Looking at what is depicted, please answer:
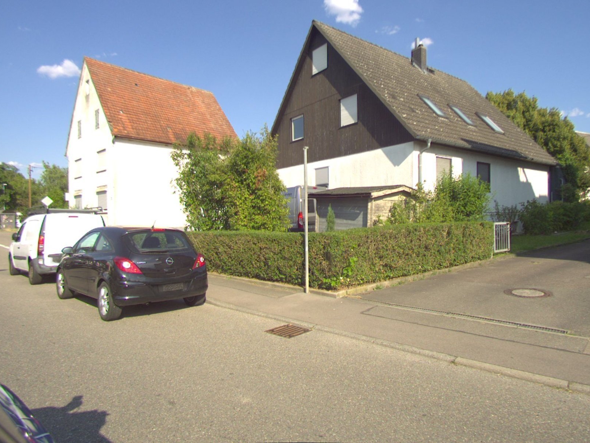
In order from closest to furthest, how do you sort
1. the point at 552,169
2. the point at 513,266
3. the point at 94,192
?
the point at 513,266
the point at 552,169
the point at 94,192

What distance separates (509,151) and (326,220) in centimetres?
1031

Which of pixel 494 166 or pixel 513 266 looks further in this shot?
pixel 494 166

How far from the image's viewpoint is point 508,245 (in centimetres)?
1269

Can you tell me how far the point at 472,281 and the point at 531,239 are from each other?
9159 millimetres

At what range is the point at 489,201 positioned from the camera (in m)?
11.9

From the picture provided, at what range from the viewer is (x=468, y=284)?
757 centimetres

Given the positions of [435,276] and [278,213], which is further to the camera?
[278,213]

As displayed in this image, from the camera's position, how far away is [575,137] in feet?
98.4

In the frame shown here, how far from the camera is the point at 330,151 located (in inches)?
654

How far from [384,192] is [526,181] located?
1223 centimetres

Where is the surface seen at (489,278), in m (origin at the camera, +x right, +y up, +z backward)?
(4.20, -1.19, -7.85)

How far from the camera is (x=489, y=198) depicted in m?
12.0

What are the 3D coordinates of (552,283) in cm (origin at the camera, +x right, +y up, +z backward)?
(493, -115, -694)

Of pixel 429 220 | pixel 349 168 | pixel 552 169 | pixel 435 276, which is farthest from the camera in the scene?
pixel 552 169

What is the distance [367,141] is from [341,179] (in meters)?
2.09

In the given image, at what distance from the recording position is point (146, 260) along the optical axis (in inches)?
228

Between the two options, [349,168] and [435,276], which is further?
[349,168]

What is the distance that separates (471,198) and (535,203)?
24.7 ft

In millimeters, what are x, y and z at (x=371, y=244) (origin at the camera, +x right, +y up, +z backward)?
(1540, -461, -7367)

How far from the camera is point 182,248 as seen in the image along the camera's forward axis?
6332 mm

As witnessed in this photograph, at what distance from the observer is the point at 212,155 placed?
37.5 feet

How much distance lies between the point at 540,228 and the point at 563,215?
8.51 feet
